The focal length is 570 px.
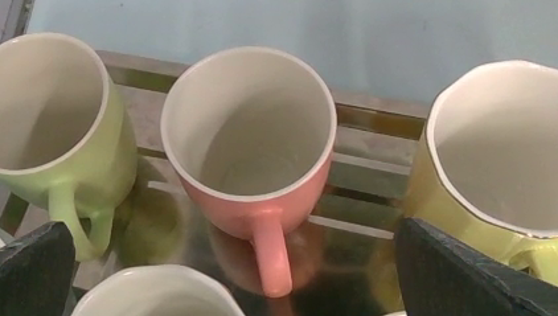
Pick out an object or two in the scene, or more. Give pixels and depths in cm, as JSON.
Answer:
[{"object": "shiny metal tray", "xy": [360, 255], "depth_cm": 34.2}]

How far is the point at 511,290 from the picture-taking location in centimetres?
9.7

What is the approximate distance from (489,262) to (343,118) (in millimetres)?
270

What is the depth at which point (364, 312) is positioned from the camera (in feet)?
1.08

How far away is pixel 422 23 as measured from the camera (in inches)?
16.17

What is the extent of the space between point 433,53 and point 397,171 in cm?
9.4

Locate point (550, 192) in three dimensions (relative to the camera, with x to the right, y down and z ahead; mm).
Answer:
(124, 16, 271)

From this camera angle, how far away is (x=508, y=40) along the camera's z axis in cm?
40.3

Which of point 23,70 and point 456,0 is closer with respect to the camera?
point 23,70

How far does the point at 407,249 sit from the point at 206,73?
0.17 metres

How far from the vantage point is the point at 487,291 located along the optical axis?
9.8 cm

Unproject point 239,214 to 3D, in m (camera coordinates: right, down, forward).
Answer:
(-0.018, 0.026, 0.261)

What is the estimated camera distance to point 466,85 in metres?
0.26

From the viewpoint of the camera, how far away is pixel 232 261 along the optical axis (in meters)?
0.34

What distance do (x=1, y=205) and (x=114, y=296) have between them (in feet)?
0.58

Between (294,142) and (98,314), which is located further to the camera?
(294,142)

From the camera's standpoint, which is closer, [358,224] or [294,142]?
[294,142]

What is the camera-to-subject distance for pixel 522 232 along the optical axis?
231 millimetres
